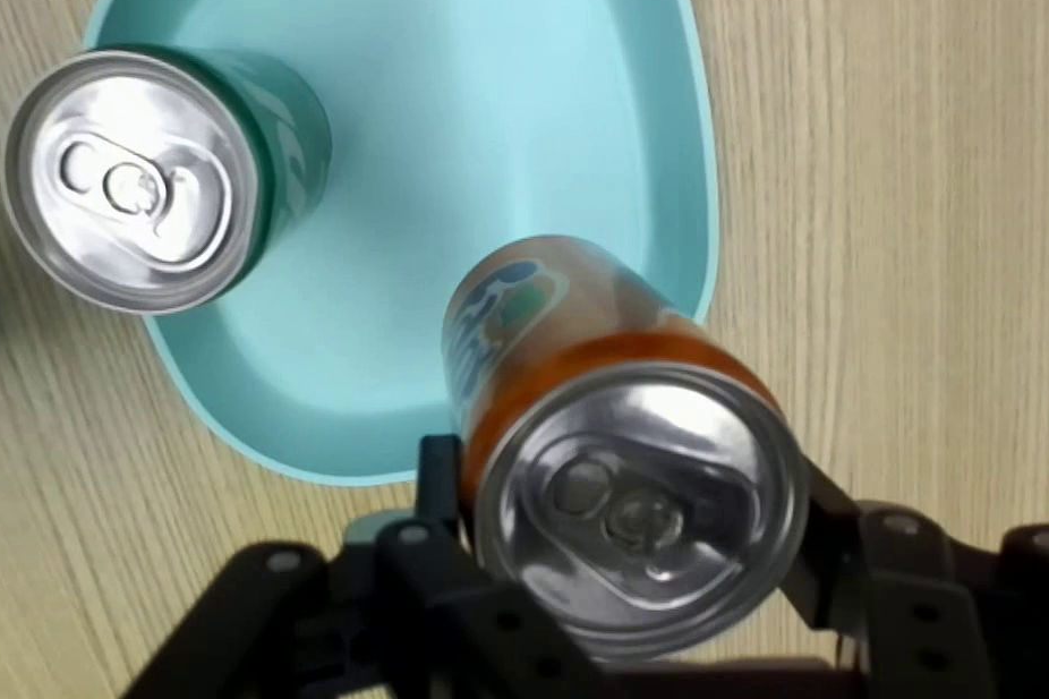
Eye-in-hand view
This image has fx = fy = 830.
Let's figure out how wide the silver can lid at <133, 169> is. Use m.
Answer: 0.052
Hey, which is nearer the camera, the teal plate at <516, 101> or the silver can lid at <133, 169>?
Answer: silver can lid
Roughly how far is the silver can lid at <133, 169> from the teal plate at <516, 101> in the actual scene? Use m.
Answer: 0.144
